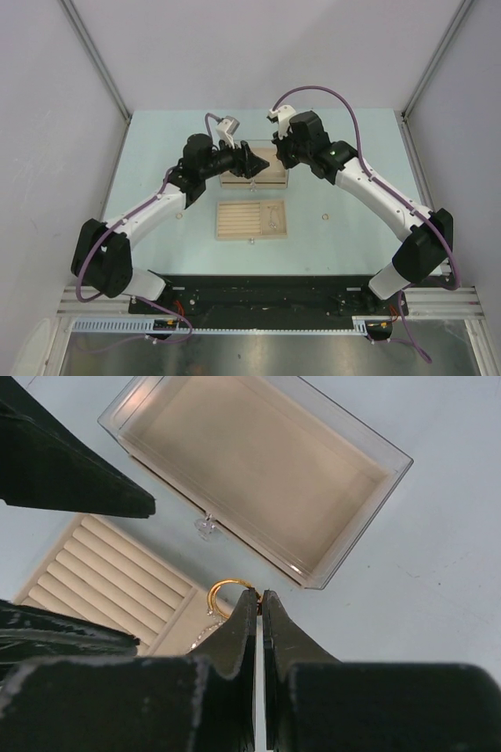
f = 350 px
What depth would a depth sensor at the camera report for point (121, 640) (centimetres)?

12.6 cm

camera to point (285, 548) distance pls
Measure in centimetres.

33.7 cm

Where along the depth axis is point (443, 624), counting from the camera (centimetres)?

37.0 cm

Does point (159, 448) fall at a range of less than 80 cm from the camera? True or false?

True

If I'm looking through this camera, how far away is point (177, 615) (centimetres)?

36.5 cm

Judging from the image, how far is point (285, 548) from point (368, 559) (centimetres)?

10.5 cm

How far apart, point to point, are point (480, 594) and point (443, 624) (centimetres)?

5.4 cm

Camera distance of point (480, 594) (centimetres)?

37.1 cm

